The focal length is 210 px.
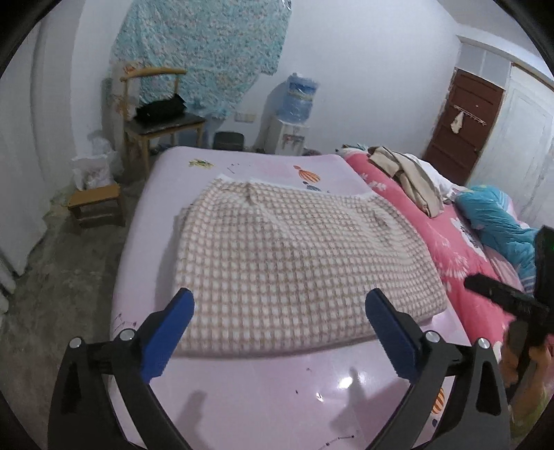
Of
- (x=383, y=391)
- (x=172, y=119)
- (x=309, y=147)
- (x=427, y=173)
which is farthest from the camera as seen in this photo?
(x=309, y=147)

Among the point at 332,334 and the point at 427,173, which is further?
the point at 427,173

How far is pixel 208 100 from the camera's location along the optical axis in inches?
53.33

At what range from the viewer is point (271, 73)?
134.8cm

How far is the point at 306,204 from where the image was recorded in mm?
354

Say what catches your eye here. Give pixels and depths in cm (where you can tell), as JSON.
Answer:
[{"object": "small stool", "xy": [97, 204]}, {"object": "beige-and-white checked garment", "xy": [294, 256], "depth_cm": 26.1}, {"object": "glossy pink table", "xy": [270, 391], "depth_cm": 18.6}, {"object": "water dispenser", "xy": [294, 114]}, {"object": "wooden chair", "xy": [162, 128], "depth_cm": 83.3}]

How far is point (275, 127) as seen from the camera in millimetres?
1601

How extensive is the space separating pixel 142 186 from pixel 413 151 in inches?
117.46

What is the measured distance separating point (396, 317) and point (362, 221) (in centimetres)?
31.4

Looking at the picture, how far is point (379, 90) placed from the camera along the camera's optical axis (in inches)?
62.10

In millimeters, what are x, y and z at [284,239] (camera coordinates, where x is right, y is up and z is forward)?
(10, -9, 272)

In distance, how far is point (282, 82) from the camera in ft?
4.66

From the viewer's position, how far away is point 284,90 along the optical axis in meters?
1.48

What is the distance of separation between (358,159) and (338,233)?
20.00 inches

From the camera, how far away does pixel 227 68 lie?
4.040ft

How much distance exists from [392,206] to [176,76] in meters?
1.36

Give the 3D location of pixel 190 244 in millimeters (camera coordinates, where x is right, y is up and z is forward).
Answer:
(-103, -14, 240)

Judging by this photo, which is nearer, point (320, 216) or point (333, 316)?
point (333, 316)
